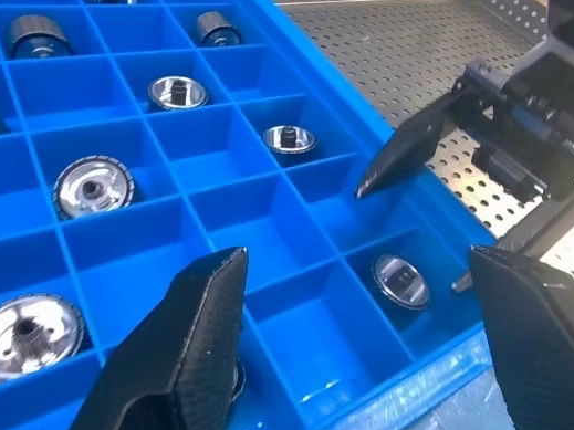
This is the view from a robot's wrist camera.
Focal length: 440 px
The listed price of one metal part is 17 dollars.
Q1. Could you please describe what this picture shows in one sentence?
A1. A blue tray divided into compartments holds several shiny round metal parts, with black gripper fingers in the foreground and another black gripper-like device on the right.

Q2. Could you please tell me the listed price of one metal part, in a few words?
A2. 17 dollars

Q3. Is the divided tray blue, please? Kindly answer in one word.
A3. Yes

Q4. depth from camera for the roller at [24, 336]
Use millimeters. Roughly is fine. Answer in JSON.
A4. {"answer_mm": 158}

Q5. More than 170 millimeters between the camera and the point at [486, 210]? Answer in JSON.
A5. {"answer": true}

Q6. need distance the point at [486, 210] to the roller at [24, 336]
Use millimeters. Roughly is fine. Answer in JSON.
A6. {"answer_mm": 307}

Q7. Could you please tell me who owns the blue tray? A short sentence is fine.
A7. I'm afraid the photo can't tell me who owns the tray.

